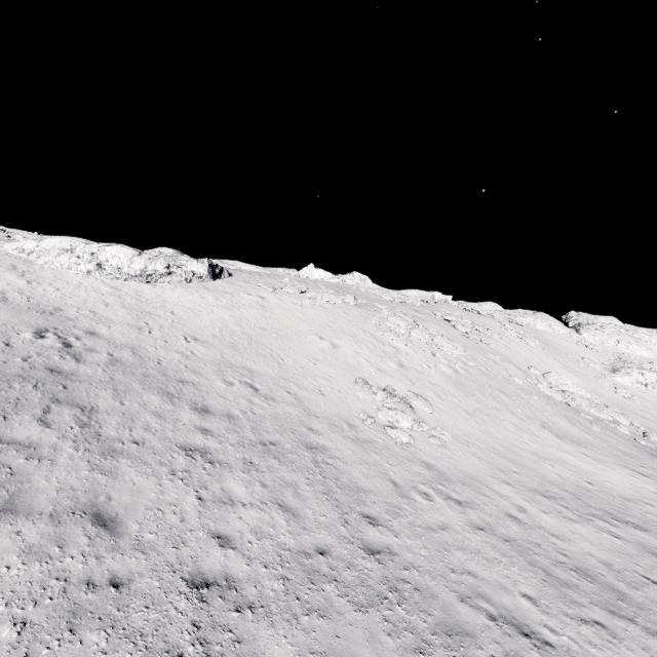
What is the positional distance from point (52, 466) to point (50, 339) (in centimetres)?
803

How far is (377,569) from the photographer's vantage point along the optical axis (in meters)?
7.73

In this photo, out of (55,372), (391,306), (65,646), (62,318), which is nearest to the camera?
(65,646)

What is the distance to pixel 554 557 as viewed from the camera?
9.81 m

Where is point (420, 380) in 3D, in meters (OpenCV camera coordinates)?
(5.83, 3.29, 20.86)

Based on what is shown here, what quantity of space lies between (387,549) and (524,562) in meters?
4.23

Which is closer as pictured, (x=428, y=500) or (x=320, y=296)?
(x=428, y=500)

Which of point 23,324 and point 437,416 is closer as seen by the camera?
point 23,324

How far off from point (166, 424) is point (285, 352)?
9.30m

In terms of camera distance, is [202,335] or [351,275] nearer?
[202,335]

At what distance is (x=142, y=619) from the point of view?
531cm

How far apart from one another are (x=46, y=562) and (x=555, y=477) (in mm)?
18078

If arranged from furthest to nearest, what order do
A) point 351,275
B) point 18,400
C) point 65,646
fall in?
point 351,275 > point 18,400 > point 65,646

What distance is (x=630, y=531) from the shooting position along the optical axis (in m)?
12.4

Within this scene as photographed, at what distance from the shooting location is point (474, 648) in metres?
6.48

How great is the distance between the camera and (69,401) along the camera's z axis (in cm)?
997

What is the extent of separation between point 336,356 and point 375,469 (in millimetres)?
9573

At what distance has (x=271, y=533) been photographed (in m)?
7.80

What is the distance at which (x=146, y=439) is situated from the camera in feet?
31.2

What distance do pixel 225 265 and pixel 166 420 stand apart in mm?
28675

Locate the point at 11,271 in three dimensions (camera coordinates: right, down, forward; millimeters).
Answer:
(-19703, -3545, 20438)

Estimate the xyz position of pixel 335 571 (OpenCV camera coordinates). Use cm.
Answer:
(15, 542, 734)

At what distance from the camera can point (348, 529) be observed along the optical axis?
8.66 meters
